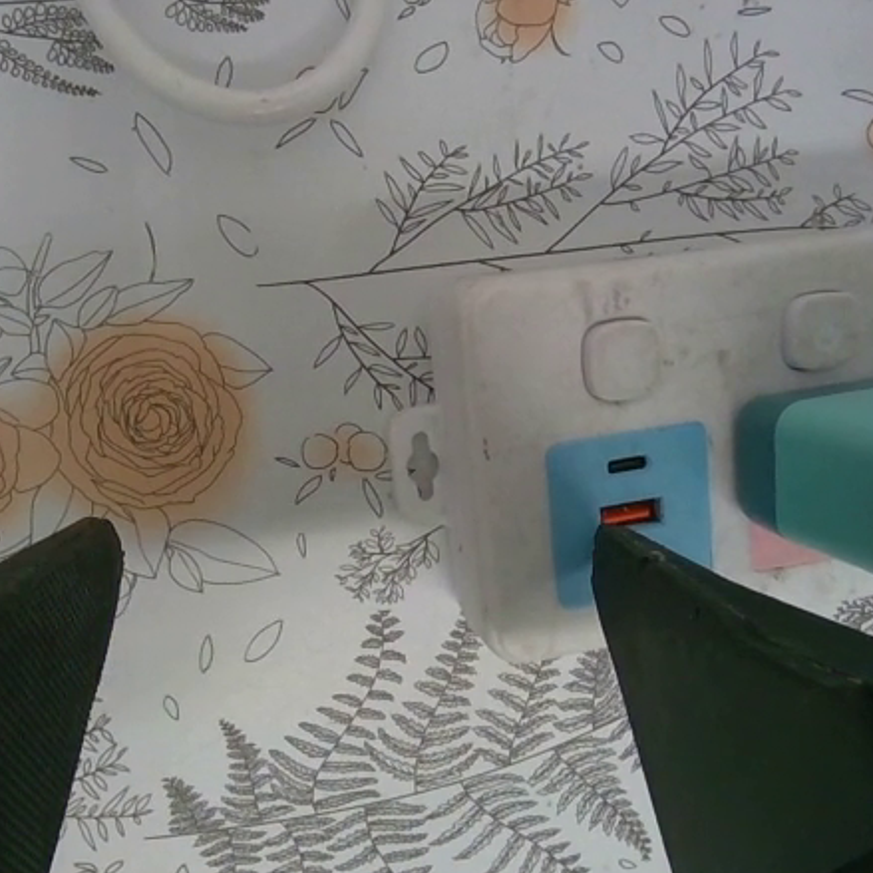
distance gripper fingertips→the blue USB block near [639, 478], in m?
=> 0.058m
Where is the teal plug left-right relative to the gripper fingers, and how far, in m?
=> Right: 0.081m
